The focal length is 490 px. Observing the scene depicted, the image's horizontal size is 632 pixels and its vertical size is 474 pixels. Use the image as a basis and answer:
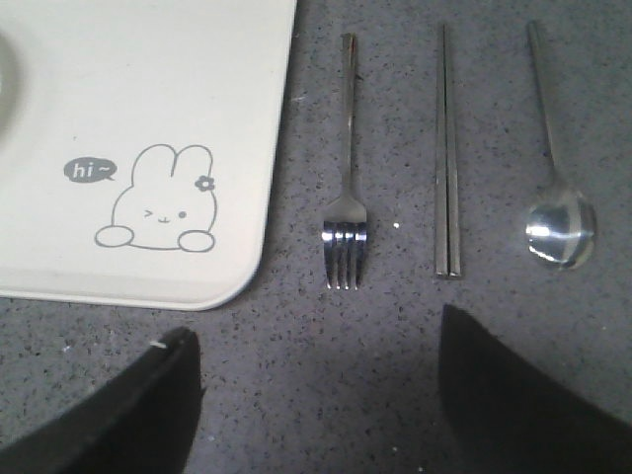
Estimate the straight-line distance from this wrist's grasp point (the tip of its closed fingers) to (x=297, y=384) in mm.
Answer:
131

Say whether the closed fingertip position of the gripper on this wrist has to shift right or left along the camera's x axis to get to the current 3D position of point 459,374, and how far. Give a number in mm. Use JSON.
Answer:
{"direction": "right", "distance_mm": 28}

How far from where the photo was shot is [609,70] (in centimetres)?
31.8

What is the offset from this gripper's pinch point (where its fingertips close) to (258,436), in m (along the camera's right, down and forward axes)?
(-0.029, 0.067, 0.113)

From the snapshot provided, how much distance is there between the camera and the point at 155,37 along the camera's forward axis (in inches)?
13.49

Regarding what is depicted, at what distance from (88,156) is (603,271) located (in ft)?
0.987

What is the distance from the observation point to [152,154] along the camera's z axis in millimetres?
299

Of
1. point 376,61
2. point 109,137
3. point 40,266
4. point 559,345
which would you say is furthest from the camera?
point 376,61

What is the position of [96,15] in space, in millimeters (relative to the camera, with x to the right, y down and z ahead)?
(-156, -151, 354)

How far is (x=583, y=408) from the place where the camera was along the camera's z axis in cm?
7.6

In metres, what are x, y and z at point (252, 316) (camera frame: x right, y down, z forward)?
(-0.032, 0.048, 0.254)

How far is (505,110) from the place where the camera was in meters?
0.307

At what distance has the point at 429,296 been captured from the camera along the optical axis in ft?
0.839

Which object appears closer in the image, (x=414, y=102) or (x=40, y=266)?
(x=40, y=266)

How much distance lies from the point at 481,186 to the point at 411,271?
68 millimetres

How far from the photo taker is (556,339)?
0.244 meters

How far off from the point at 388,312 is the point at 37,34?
31.1 centimetres

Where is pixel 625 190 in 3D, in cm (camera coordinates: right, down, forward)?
(17.8, -2.0, 27.9)

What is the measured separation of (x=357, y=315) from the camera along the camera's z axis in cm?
25.3

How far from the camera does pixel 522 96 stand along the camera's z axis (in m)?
0.311

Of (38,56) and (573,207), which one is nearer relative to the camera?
(573,207)

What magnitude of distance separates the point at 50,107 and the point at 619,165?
352 mm

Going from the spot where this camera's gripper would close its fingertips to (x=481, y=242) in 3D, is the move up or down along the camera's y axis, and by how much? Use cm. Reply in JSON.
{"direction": "up", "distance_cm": 2.3}

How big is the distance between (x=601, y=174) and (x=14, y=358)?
0.335 metres

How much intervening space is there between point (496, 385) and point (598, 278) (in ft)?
0.677

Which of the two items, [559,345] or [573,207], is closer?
[559,345]

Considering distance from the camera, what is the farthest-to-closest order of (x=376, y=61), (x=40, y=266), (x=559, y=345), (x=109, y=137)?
(x=376, y=61)
(x=109, y=137)
(x=40, y=266)
(x=559, y=345)
